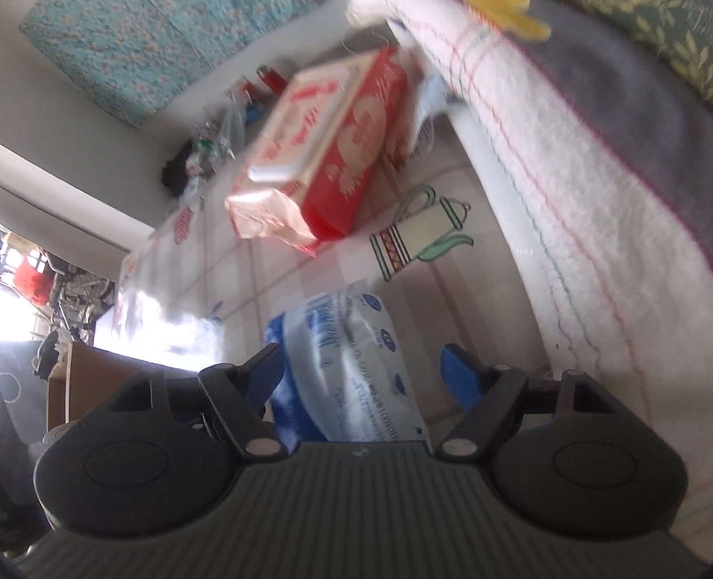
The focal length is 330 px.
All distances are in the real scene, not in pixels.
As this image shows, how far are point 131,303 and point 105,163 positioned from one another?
137.1 cm

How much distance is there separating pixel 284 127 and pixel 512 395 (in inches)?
9.27

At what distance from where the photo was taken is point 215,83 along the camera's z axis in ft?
4.677

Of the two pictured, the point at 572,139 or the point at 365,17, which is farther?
the point at 365,17

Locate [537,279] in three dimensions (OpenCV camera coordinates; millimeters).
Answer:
(85, 4, 147)

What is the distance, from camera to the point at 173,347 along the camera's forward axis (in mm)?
336

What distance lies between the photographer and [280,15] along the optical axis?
118.5cm

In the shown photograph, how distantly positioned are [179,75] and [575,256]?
1852mm

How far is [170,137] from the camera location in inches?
63.49

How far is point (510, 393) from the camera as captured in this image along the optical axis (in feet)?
0.247

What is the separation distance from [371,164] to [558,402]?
0.197 metres

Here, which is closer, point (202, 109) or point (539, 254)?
point (539, 254)

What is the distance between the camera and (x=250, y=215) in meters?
0.239

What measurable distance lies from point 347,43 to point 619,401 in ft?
5.532

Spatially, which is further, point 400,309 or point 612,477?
point 400,309

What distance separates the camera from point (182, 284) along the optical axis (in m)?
0.365

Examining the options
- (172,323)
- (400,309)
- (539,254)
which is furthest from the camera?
(172,323)

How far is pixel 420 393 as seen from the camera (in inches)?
6.77

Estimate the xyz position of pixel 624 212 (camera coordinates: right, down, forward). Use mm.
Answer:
(87, -20, 84)

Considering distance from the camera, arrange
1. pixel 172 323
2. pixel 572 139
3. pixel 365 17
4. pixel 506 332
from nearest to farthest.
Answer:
1. pixel 572 139
2. pixel 506 332
3. pixel 365 17
4. pixel 172 323

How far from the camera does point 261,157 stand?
23.8 centimetres

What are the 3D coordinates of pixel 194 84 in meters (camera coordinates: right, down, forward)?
(-0.875, -0.981, 1.386)

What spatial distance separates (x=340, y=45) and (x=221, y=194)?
138.5 centimetres
